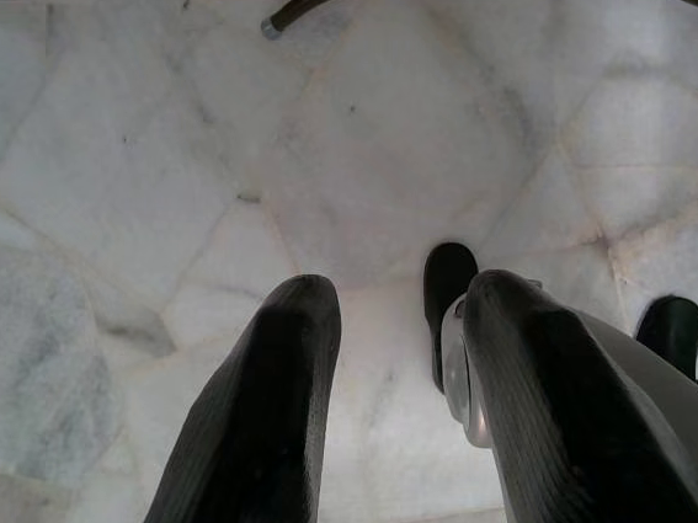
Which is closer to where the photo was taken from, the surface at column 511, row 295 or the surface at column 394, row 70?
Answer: the surface at column 511, row 295
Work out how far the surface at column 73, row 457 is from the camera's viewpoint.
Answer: approximately 72.8 cm
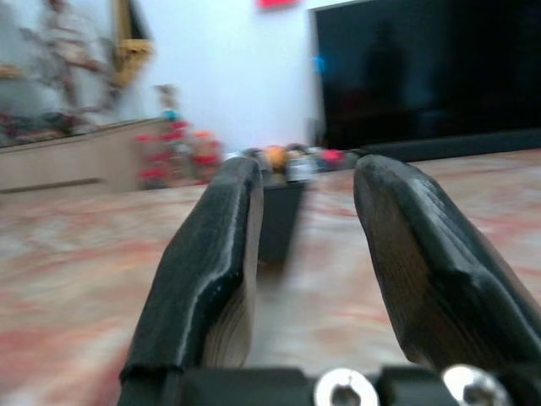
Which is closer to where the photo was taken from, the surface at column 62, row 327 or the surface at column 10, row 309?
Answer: the surface at column 62, row 327
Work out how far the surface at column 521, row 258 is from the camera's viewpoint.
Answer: approximately 31.0 cm
